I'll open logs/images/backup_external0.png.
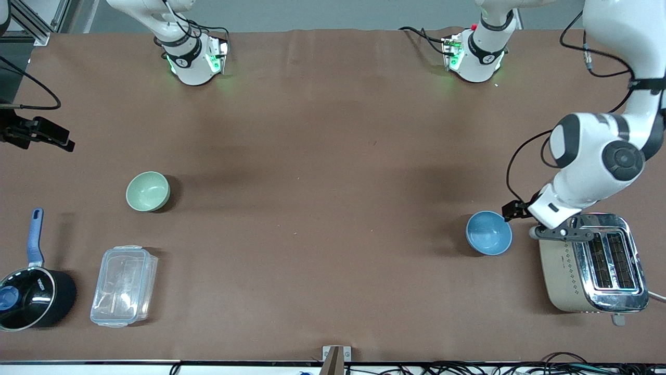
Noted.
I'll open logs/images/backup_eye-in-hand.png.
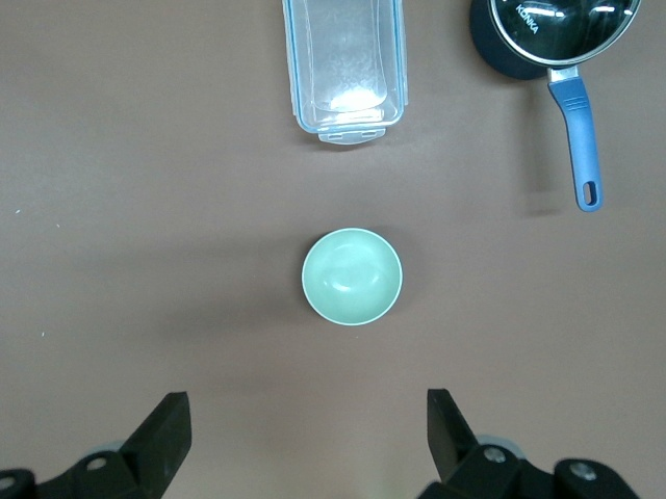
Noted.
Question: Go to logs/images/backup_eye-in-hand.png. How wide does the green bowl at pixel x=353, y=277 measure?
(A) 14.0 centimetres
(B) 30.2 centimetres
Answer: (A) 14.0 centimetres

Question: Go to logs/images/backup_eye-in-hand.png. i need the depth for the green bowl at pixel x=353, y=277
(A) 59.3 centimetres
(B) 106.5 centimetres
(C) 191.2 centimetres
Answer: (A) 59.3 centimetres

